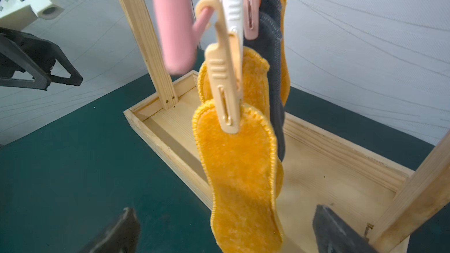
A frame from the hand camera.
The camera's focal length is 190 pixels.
**Does the lowest mustard insole @ column 242, row 187 lie closer than 1.9 cm to the tips of the claw? Answer yes or no.**
No

